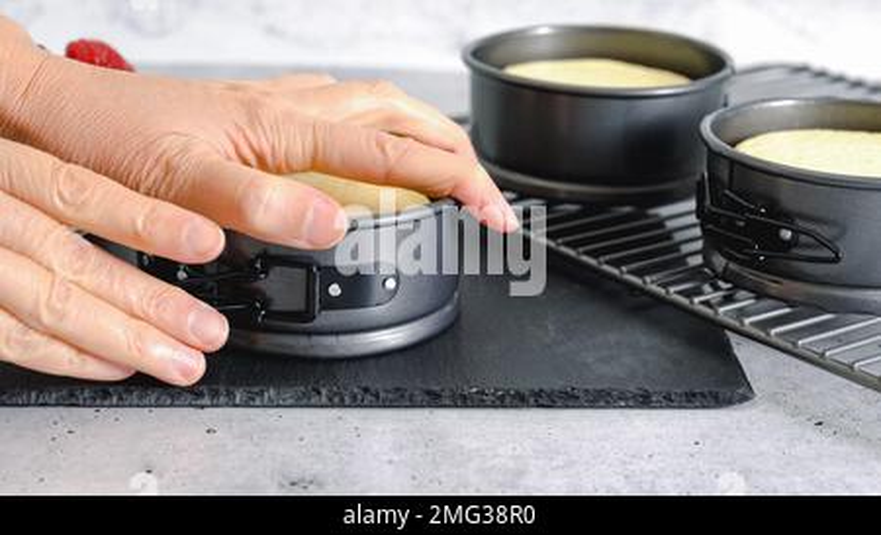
> What's the camera depth reading for the small round cake pan at pixel [335, 287], in inches? No need to be exact.
28 inches
> Compute the depth of the spot at pixel [596, 426] in camera coordinates. Give it in inches. No need to be exact.
27 inches
> Say whether the metal clasp on pan at pixel [758, 230] is located less than 50 inches from the camera that shot this.
yes
> Estimate, in the real 3D scene, the distance from the pan rim at pixel [588, 89] to the metal clasp on pan at pixel [758, 230]. Give it in inches. No need to be exact.
4 inches
> What's the distance between the small round cake pan at pixel [335, 287] and the spot at pixel [30, 181], in inches? No need to be exact.
4 inches
> how far between the spot at pixel [760, 245] and the spot at pixel [596, 426]
Give it in inches. No need to be exact.
4 inches
> Which one is farther, camera-wise: the spot at pixel [30, 181] or the pan rim at pixel [588, 89]?
the pan rim at pixel [588, 89]
> please estimate depth for the spot at pixel [75, 118]
Give it in inches. No need to be exact.
28 inches
